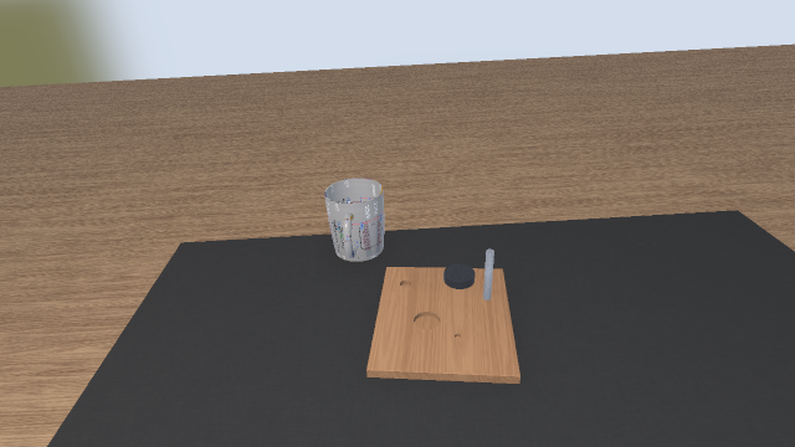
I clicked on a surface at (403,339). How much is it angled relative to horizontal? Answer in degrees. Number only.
0

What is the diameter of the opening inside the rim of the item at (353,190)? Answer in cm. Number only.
7.1

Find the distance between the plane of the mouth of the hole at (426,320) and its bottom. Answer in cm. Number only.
0.6

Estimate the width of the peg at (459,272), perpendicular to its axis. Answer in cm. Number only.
3.7

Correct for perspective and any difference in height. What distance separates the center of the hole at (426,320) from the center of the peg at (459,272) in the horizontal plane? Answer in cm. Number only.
8.1

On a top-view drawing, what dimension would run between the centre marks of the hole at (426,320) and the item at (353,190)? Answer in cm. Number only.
18.2

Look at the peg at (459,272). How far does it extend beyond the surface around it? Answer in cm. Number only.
1.0

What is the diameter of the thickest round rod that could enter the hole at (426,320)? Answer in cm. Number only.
2.8

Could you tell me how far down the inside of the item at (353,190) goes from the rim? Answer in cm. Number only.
8.1

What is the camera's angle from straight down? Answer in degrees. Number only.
60

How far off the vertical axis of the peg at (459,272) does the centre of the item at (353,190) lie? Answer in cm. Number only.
15.6

